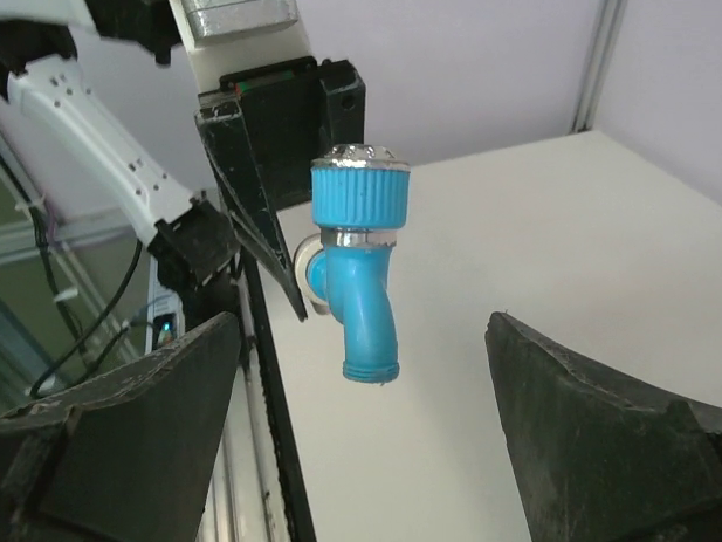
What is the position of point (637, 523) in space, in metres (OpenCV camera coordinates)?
(0.044, 0.040, 0.072)

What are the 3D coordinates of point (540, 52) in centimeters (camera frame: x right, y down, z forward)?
(33.1, -40.4, 83.1)

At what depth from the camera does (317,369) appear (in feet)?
1.69

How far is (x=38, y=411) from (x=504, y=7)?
34.74 inches

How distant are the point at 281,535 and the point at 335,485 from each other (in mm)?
61

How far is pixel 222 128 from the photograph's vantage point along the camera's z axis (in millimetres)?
211

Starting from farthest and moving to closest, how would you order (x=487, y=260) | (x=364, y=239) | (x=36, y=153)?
(x=36, y=153) > (x=487, y=260) > (x=364, y=239)

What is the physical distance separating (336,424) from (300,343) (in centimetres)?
11.7

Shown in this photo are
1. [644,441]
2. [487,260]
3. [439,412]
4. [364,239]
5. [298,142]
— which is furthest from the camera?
[487,260]

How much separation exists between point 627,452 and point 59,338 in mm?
1069

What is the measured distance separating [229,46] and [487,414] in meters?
0.40

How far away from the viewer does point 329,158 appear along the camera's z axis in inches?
6.38

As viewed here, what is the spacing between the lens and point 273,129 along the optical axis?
0.788 feet

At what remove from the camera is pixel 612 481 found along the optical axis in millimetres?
75

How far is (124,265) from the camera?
0.79 m

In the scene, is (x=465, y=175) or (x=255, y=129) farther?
(x=465, y=175)

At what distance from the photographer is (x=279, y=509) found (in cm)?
40.2

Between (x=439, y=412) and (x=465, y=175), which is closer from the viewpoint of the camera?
(x=439, y=412)

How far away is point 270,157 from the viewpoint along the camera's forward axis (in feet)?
0.84

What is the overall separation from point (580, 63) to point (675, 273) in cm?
49.6

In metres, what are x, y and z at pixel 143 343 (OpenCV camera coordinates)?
(-0.267, 0.089, 0.562)

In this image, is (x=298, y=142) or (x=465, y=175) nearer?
(x=298, y=142)

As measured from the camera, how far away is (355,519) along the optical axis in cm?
39.4
